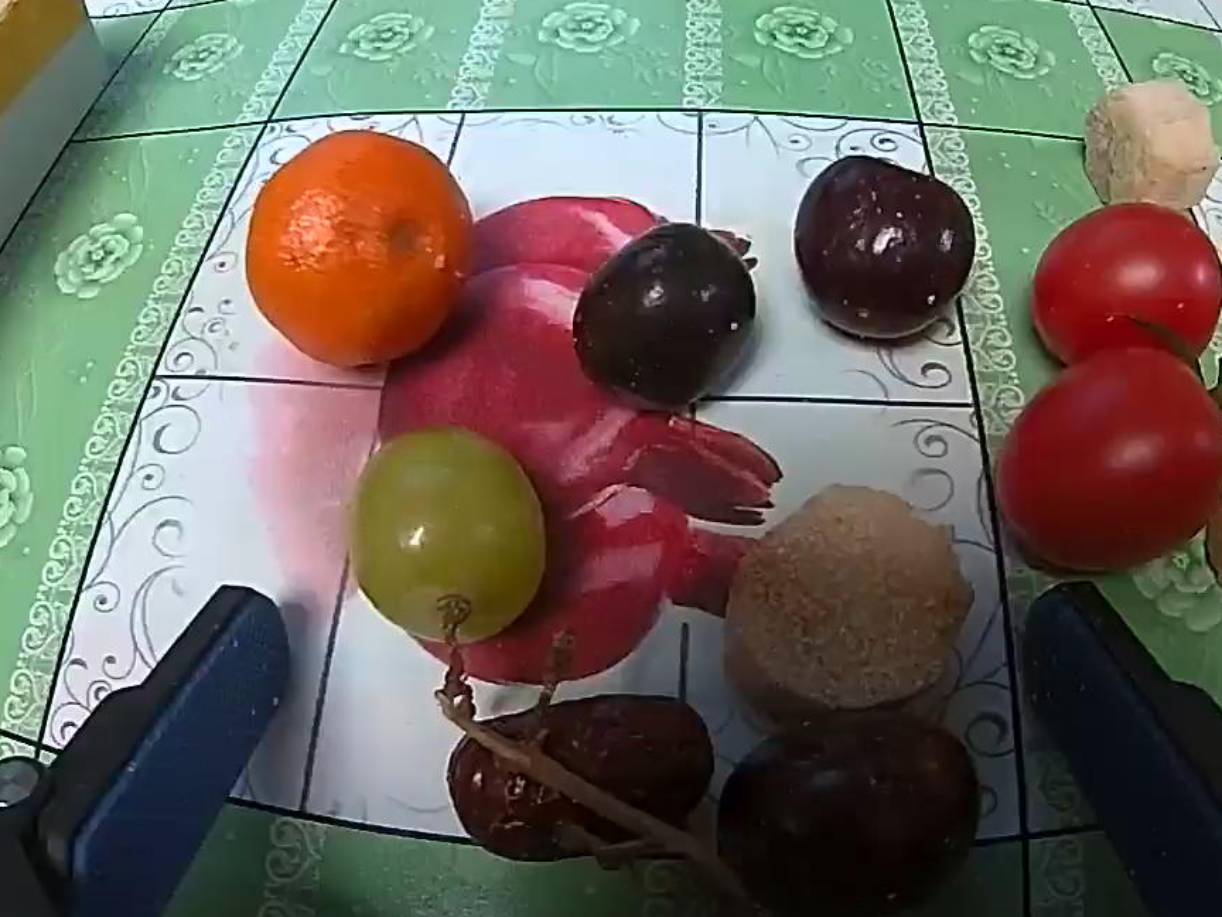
the green grape width (real) (centimeters):
2.4
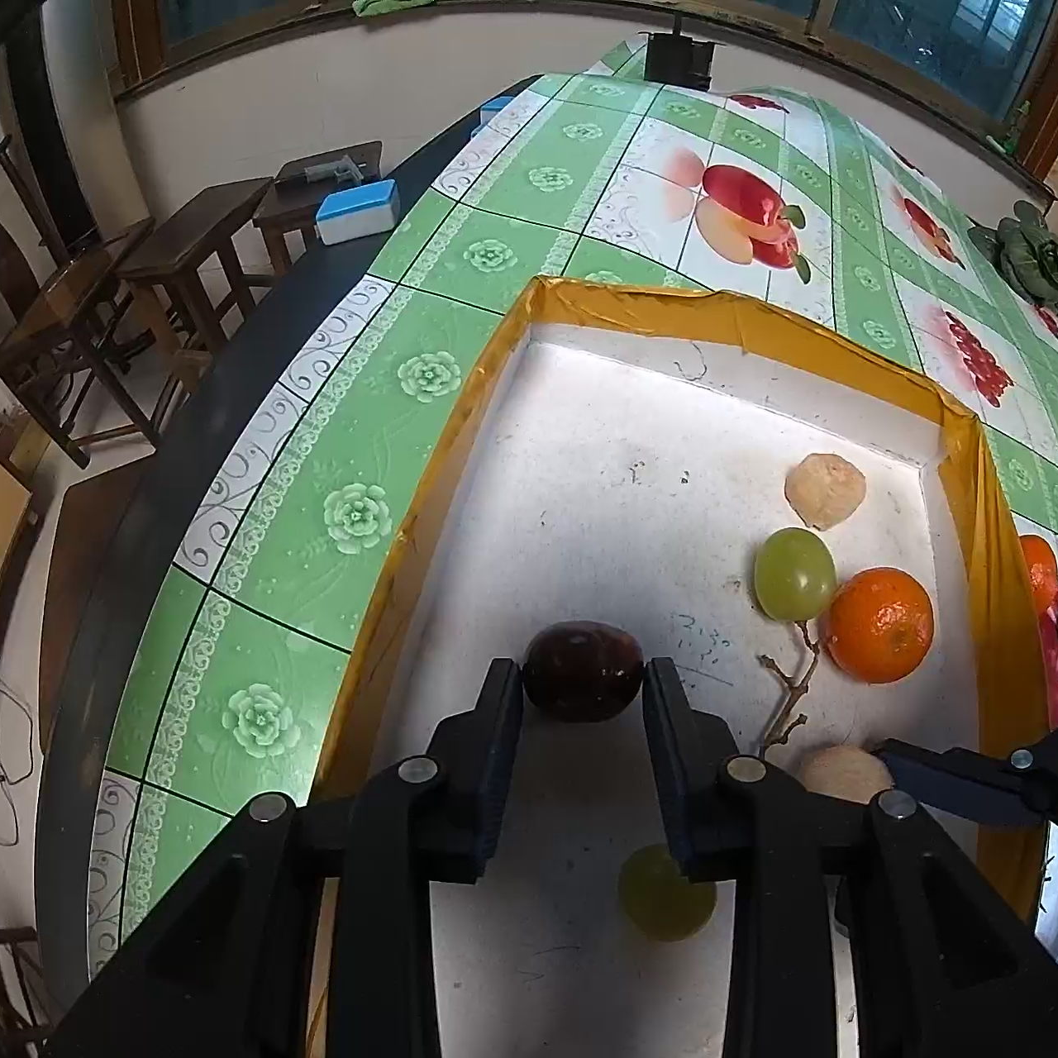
the dark plum at pixel x=580, y=669 width (real) (centimeters):
2.8
